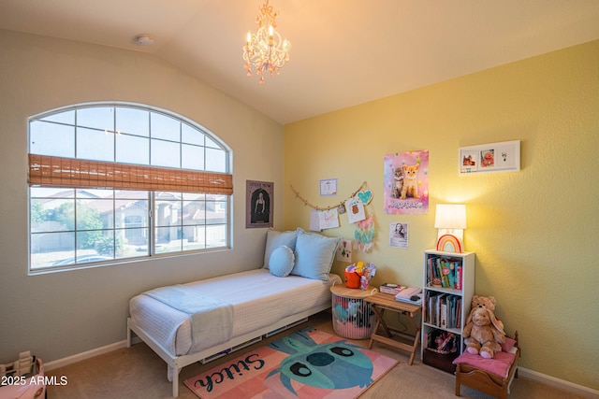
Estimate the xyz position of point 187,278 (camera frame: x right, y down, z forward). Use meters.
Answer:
(-1.18, 0.84, 3.17)

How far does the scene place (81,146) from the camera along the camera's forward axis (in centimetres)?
259

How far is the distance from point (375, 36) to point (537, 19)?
1011 millimetres

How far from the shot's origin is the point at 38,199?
2.41 m

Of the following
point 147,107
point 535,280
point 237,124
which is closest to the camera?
point 535,280

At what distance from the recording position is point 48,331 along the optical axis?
237 centimetres

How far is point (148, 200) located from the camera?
2.99 m

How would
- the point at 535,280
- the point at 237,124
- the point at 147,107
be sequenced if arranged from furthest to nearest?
the point at 237,124, the point at 147,107, the point at 535,280

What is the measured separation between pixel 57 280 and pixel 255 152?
7.71ft

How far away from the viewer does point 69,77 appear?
247 cm

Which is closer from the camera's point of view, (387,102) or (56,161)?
(56,161)

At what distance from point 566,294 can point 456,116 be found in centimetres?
159

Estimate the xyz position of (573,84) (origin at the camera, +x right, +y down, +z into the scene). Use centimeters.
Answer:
(194, -81, 212)

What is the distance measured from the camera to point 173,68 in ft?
10.1

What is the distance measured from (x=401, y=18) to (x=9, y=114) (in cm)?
293

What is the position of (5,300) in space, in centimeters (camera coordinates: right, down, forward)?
(-215, 74, 220)

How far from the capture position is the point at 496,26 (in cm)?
201

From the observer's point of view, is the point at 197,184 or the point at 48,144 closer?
the point at 48,144

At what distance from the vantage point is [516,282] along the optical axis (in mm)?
2352

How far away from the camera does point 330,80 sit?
116 inches

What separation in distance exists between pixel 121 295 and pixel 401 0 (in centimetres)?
323

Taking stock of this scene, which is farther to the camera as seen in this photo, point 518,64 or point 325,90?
point 325,90

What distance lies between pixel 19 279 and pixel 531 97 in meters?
4.10
